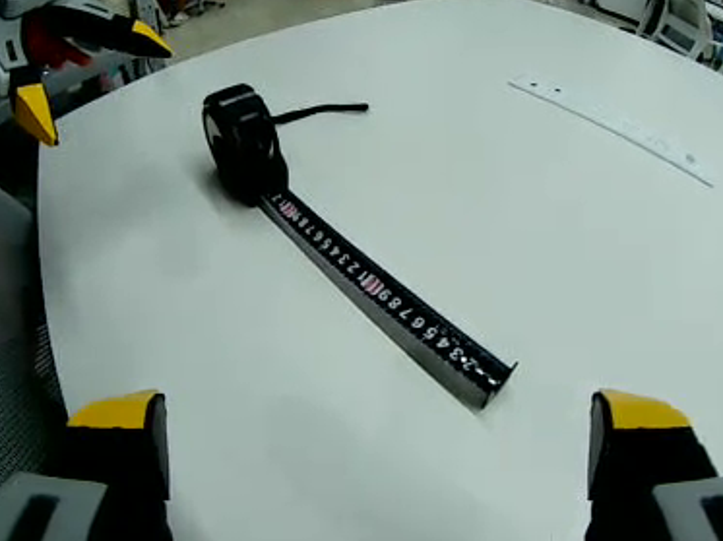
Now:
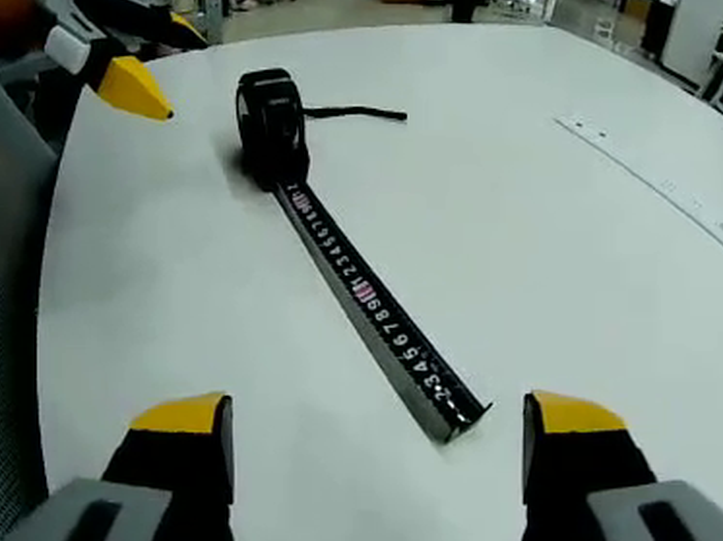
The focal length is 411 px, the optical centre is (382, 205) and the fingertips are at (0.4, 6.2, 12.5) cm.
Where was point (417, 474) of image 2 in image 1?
[450, 443]
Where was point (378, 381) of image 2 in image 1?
[403, 363]
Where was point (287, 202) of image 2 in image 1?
[276, 213]
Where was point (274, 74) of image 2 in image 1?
[237, 91]
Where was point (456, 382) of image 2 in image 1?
[479, 351]
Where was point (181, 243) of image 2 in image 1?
[174, 268]
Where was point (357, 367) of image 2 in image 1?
[377, 354]
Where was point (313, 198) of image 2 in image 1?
[300, 205]
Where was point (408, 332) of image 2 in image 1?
[423, 314]
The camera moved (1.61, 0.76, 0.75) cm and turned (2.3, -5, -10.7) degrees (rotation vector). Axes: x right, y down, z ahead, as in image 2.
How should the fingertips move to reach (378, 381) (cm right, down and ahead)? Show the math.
Match in image 1: (403, 363)
Lens distortion: small
With the camera's turn undone = (403, 363) rotated by (-2.3, 5, 10.7) degrees = (408, 388)
Disparity in x = 408 − 378 = 30 px
Pixels from centre = 408 − 382 = 26 px
Depth = (focal length × move right − pixels from centre × move ahead) ÷ disparity = (411 × 1.61 − 26 × 0.75) ÷ 30 = (661.71 − 19.5) ÷ 30 = 642.21 ÷ 30 = 21.4 cm
Right of the camera ≈ -0.2 cm
Down from the camera ≈ 9.7 cm
Offset = (right, down, depth) − fingertips = (-0.2, 9.7, 21.4) − (0.4, 6.2, 12.5) = (-0.6, 3.5, 8.9) cm
Between the fingers? no
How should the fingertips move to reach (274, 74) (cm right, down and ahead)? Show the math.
Match in image 1: (237, 91)
Lens distortion: small
With the camera's turn undone = (237, 91) rotated by (-2.3, 5, 10.7) degrees = (298, 90)
Disparity in x = 298 − 274 = 24 px
Pixels from centre = 298 − 382 = -84 px
Depth = (focal length × move right − pixels from centre × move ahead) ÷ disparity = (411 × 1.61 − (-84) × 0.75) ÷ 24 = (661.71 − (-63)) ÷ 24 = 724.71 ÷ 24 = 30.2 cm
Right of the camera ≈ -8.5 cm
Down from the camera ≈ -10.2 cm
Offset = (right, down, depth) − fingertips = (-8.5, -10.2, 30.2) − (0.4, 6.2, 12.5) = (-8.9, -16.4, 17.7) cm
Between the fingers? no
